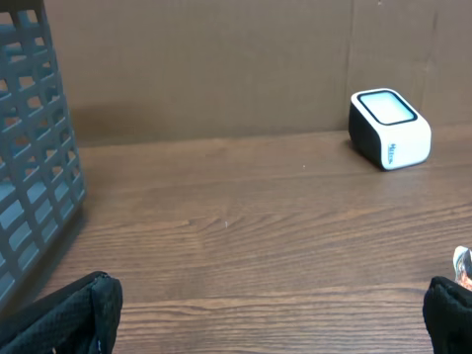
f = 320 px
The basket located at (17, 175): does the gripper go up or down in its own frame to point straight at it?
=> Down
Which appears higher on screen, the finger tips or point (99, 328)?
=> The finger tips
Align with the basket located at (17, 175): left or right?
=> Left
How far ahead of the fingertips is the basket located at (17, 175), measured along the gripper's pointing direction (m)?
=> 0.168 m
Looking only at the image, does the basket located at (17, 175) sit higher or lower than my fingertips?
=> Higher
